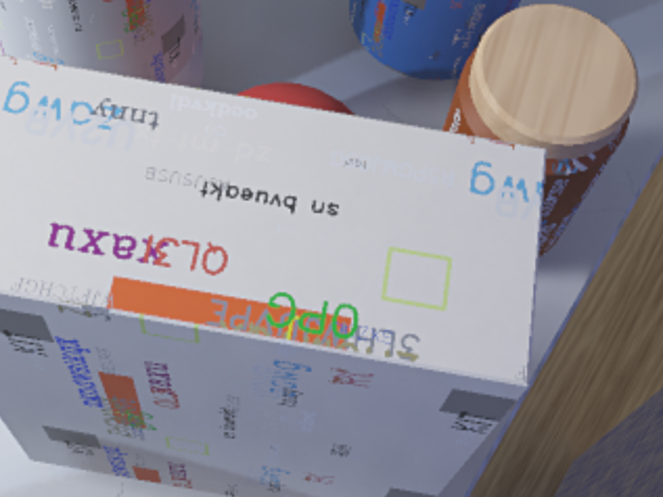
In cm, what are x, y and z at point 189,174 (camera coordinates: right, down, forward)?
(-3.6, -1.9, 28.2)

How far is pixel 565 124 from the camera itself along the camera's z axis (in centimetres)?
39.3

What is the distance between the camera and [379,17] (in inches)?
19.63

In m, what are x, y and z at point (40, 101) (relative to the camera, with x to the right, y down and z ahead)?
(-0.074, -0.038, 0.287)

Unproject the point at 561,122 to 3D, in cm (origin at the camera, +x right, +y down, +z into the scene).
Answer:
(8.0, -4.4, 39.3)

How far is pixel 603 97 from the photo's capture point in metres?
0.398

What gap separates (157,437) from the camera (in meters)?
0.377

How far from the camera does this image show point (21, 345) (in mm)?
304

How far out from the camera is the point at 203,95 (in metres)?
0.291

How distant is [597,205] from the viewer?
1.680 ft

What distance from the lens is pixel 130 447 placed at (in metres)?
0.398

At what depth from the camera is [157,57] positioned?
1.476 feet
